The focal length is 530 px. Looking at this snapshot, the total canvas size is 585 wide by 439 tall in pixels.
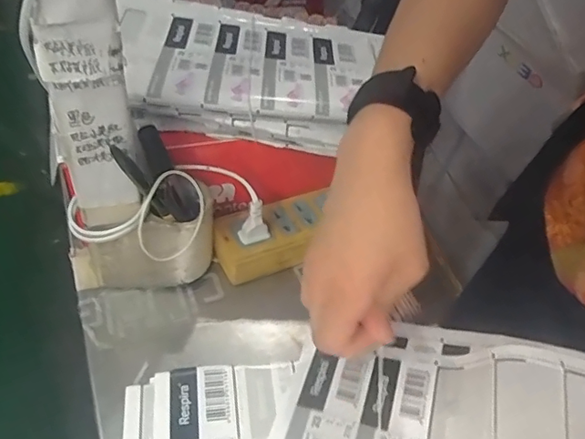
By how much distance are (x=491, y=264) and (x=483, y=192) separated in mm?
436

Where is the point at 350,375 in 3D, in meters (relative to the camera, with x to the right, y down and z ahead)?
(0.040, 0.109, 0.367)

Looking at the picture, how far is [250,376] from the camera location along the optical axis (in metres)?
0.37

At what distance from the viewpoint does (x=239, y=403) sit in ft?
1.17

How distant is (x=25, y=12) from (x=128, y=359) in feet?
0.80

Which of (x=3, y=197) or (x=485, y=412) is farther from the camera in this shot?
(x=3, y=197)

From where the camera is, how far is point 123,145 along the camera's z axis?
33.6 cm

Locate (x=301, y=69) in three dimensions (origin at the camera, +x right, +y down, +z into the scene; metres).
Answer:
(0.007, -0.126, 0.443)

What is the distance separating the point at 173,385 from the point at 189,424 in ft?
0.10

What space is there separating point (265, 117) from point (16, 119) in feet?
1.68

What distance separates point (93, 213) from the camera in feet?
1.21

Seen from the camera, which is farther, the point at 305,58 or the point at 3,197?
the point at 3,197

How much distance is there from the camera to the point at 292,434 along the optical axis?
1.102ft

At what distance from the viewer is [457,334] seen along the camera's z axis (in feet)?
1.24

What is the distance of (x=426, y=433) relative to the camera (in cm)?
33.2

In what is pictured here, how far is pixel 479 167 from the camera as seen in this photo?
89.6 cm

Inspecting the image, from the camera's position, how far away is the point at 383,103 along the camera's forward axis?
33.2 cm

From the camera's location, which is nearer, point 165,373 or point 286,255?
point 165,373

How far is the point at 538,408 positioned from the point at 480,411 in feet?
0.11

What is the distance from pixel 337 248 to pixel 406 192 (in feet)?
0.18

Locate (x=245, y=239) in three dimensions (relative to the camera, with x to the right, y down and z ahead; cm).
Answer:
(-3.8, 1.6, 43.0)

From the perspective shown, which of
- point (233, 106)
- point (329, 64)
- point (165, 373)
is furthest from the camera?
point (329, 64)

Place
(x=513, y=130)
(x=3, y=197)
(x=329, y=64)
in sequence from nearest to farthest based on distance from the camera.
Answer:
(x=329, y=64)
(x=3, y=197)
(x=513, y=130)
